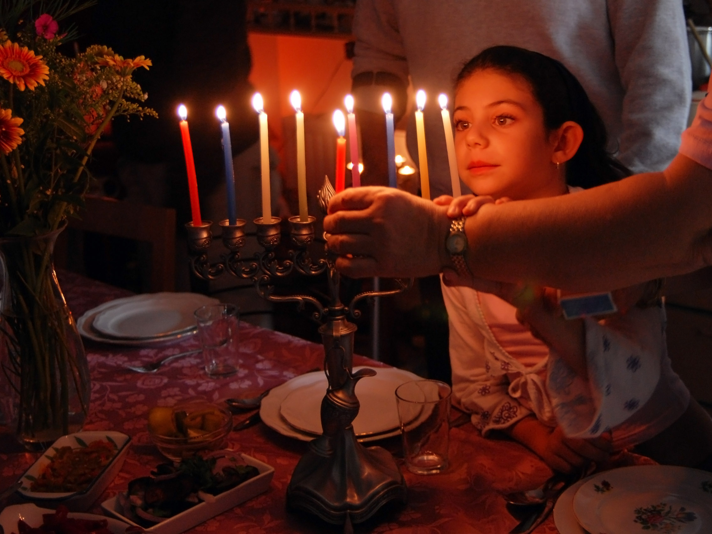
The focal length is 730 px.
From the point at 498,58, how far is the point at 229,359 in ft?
2.63

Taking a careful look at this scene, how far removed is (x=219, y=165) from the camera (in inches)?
116

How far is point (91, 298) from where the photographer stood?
1940mm

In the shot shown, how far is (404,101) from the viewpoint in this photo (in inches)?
98.3

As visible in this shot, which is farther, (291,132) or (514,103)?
(291,132)

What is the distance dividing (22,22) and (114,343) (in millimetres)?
698

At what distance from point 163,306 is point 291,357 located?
458 millimetres

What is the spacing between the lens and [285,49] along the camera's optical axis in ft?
15.7

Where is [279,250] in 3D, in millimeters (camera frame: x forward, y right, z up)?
(3598, -377, 79)

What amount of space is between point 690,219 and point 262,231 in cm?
50

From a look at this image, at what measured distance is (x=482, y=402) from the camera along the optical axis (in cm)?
123

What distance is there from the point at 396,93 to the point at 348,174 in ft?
3.60

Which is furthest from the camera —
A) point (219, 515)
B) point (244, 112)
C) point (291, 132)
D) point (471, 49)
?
point (291, 132)

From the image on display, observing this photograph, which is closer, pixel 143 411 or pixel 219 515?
pixel 219 515

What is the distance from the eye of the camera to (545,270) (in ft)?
2.89

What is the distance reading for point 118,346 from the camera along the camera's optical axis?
1591 mm

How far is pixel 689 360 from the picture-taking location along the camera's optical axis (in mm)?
2624

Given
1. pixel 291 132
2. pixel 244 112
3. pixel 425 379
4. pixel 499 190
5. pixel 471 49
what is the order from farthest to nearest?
1. pixel 291 132
2. pixel 244 112
3. pixel 471 49
4. pixel 499 190
5. pixel 425 379

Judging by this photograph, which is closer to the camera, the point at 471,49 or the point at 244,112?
the point at 471,49

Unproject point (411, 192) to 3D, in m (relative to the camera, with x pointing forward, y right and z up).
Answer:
(3.38, 0.26, 0.34)

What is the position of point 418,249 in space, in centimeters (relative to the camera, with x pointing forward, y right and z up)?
(90, 8, 2)

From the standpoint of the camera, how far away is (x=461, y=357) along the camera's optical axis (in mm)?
1424

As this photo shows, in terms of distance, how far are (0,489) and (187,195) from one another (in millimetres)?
2101
